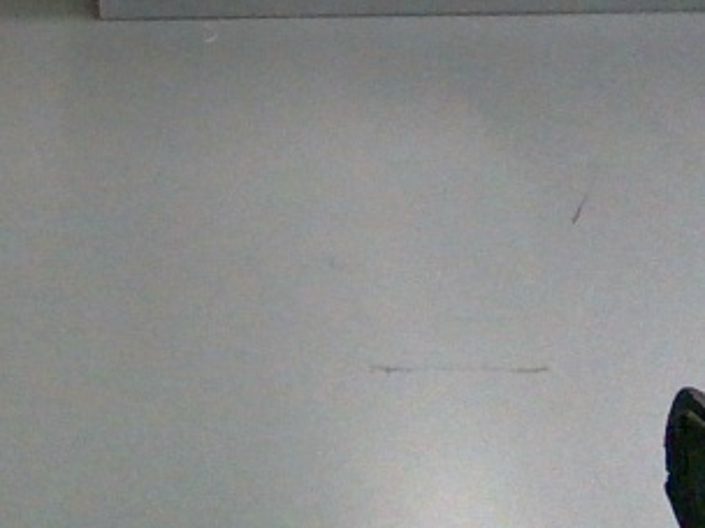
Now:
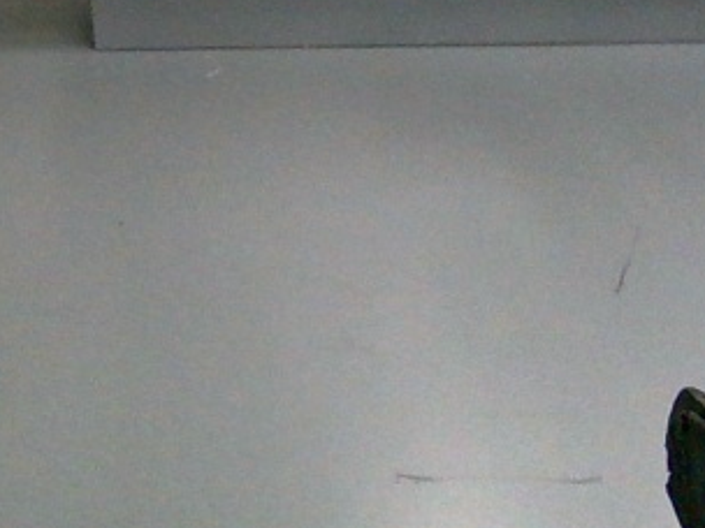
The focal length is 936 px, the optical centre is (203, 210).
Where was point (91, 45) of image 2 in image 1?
[96, 15]
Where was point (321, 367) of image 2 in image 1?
[311, 287]
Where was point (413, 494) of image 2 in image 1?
[393, 388]
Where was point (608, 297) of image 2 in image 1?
[572, 230]
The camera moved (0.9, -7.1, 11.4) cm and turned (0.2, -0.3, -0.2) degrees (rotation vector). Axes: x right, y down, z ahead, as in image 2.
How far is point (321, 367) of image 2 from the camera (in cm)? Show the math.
Same point in image 1: (311, 287)
Lens distortion: small
With the camera's turn undone = (311, 287) rotated by (-0.2, 0.3, 0.2) degrees = (316, 291)
Disparity in y = 291 - 367 = -76 px
Pixels from centre = 291 - 210 = 81 px
Depth = (focal length * move down - pixels from centre * move ahead) / disparity = (936 * (-7.1) - 81 * 11.4) / (-76) = (-6645.6 - 923.4) / (-76) = -7569 / (-76) = 99.6 cm
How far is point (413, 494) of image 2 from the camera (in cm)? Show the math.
Same point in image 1: (393, 388)
Lens distortion: small
With the camera's turn undone = (393, 388) rotated by (-0.2, 0.3, 0.2) degrees = (398, 392)
Disparity in y = 392 - 494 = -102 px
Pixels from centre = 392 - 210 = 182 px
Depth = (focal length * move down - pixels from centre * move ahead) / disparity = (936 * (-7.1) - 182 * 11.4) / (-102) = (-6645.6 - 2074.8) / (-102) = -8720.4 / (-102) = 85.5 cm
